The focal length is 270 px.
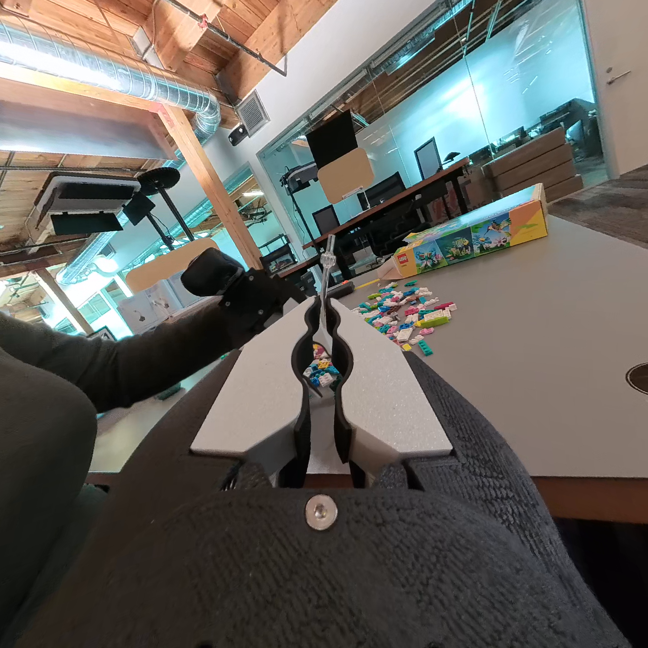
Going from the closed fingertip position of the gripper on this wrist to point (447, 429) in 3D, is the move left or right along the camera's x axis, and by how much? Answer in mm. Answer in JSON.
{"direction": "right", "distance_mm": 32}

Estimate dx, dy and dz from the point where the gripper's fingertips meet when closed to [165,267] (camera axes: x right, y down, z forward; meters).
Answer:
(-0.576, -0.193, 0.835)

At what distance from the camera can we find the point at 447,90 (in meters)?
3.114

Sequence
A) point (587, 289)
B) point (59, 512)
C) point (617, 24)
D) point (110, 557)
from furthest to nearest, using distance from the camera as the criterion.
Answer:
point (617, 24) > point (587, 289) > point (59, 512) > point (110, 557)

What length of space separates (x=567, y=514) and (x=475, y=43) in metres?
4.421

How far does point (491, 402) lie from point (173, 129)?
400.6cm

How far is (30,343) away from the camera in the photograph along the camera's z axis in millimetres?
327

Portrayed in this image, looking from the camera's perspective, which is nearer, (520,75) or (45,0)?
(45,0)

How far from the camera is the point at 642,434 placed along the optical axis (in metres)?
0.139

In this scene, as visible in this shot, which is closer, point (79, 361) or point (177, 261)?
point (79, 361)

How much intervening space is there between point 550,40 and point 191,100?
142.90 inches

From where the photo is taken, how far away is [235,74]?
3.678m

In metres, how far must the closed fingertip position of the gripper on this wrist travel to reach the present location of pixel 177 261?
1.026

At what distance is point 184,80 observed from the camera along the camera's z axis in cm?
264.7

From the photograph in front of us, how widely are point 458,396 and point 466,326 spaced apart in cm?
26.6

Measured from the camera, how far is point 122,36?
2.668 meters

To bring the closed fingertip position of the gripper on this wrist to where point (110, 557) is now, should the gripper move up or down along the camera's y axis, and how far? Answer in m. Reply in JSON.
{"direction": "down", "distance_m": 0.055}

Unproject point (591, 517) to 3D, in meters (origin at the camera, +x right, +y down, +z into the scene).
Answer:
(0.135, 0.098, 0.138)

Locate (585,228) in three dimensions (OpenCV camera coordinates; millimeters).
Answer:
(385, -141, 401)

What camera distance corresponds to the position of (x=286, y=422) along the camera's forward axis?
0.071 m

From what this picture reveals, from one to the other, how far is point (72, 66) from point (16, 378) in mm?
2853

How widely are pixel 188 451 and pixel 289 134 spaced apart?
4827 millimetres

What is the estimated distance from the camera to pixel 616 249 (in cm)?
30.9

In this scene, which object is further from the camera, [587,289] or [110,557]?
[587,289]

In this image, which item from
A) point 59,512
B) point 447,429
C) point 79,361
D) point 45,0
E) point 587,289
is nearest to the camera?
point 447,429

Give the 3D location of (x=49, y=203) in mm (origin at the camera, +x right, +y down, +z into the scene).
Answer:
(-884, -390, 876)

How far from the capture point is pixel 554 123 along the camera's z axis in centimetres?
297.7
